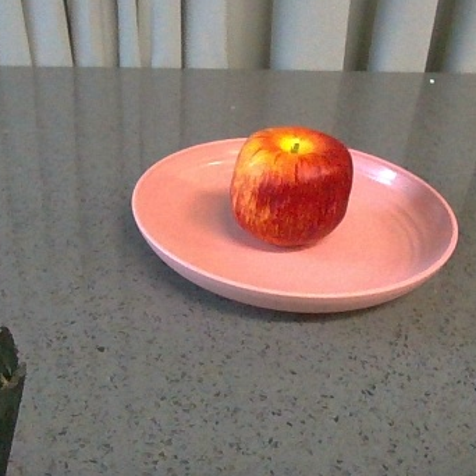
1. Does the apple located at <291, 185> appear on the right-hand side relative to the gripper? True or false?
True
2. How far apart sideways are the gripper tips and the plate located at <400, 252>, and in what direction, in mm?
Right: 116 millimetres
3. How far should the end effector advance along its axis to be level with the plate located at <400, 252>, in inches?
Approximately 7.8 inches
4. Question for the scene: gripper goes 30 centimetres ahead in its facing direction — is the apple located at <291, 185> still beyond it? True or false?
False
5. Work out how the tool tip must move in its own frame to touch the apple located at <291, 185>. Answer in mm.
Right: 46 millimetres, down: 65 millimetres, forward: 190 millimetres
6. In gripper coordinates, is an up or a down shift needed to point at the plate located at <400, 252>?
Down
